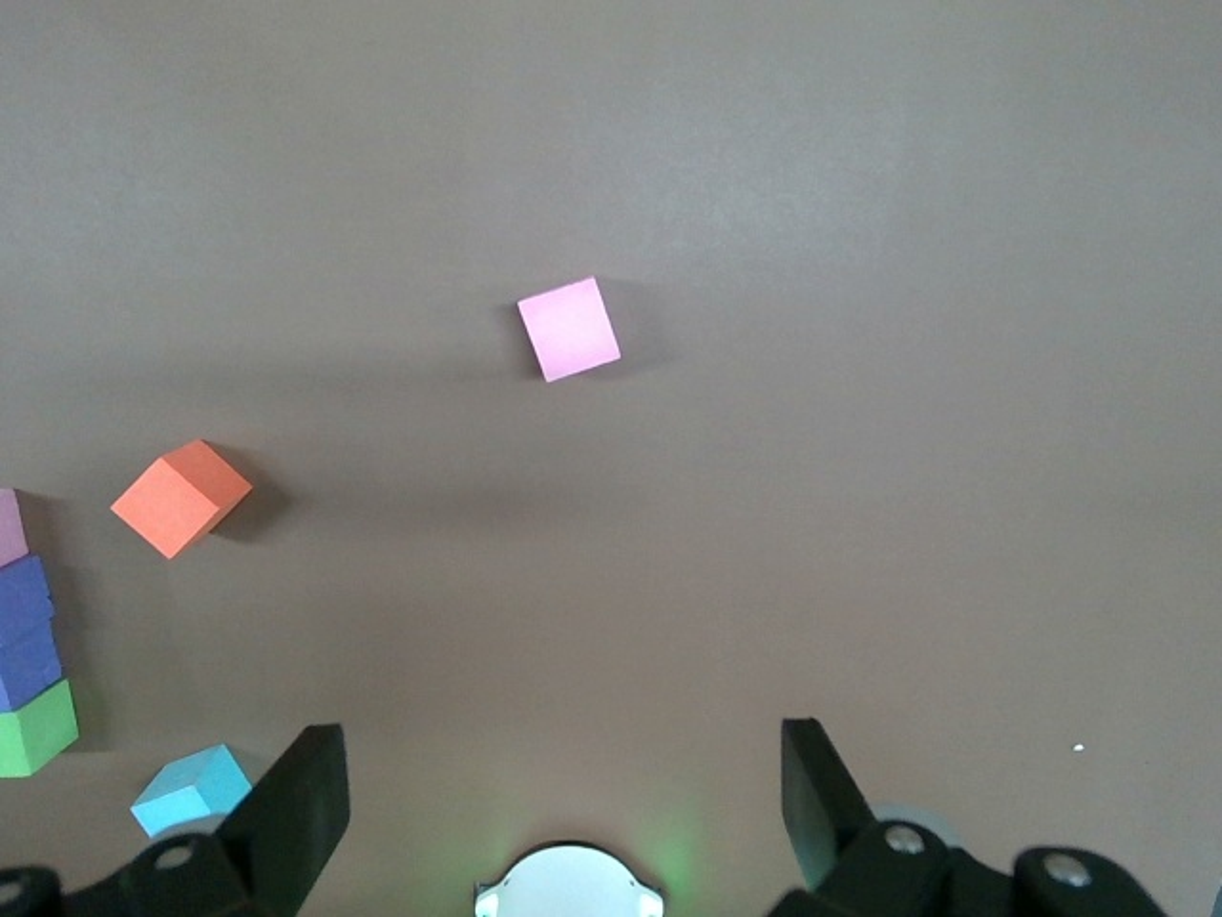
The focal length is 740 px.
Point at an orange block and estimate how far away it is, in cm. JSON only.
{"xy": [188, 488], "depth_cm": 57.4}
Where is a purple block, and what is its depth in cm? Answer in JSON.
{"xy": [31, 669], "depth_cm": 63.9}
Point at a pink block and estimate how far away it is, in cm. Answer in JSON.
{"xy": [566, 319], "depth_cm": 54.2}
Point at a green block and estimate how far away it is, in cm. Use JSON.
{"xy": [35, 730], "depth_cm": 64.1}
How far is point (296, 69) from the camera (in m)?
0.552
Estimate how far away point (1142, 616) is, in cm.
67.6
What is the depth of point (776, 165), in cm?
57.3
